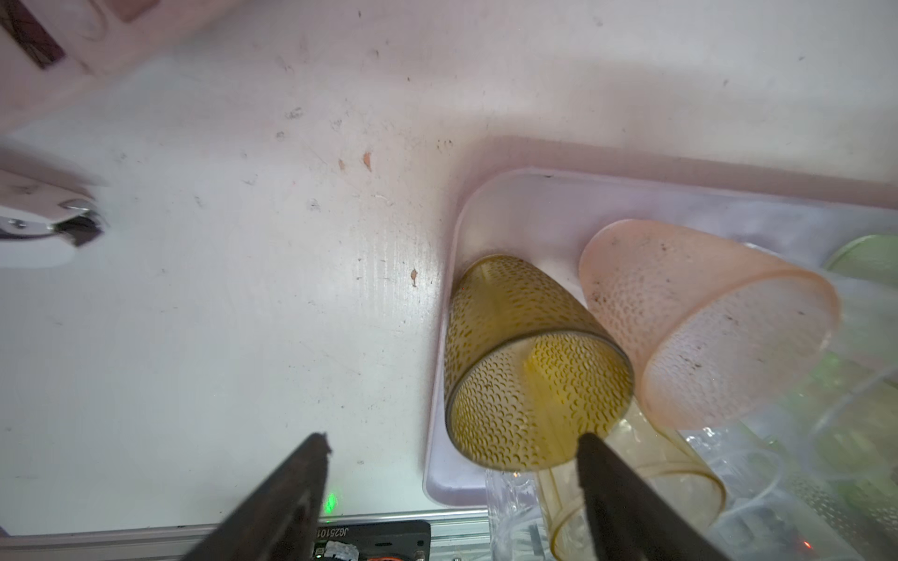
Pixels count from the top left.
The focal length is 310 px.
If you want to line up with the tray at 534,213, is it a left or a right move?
right
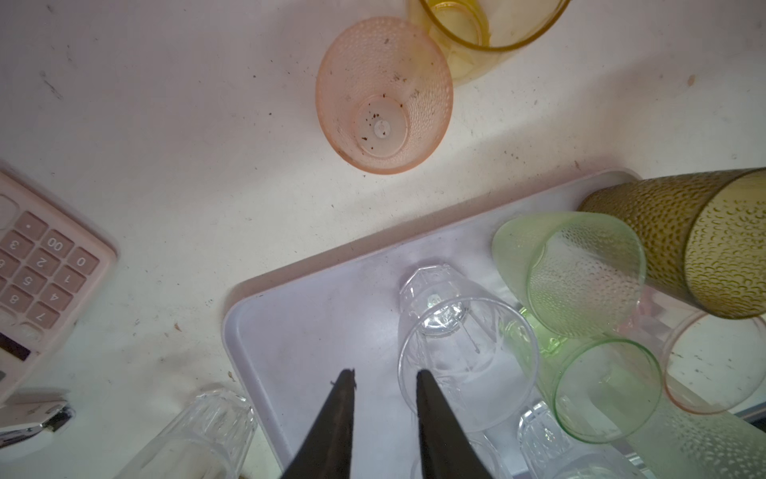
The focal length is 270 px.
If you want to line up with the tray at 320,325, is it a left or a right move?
left
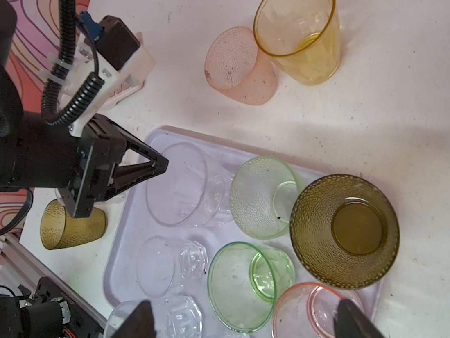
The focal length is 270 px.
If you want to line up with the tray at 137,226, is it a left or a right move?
left
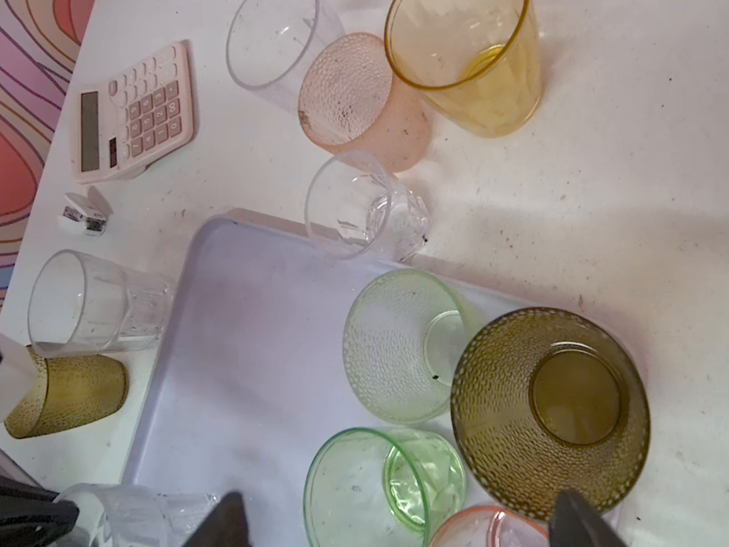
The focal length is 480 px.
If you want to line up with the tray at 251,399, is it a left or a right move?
left
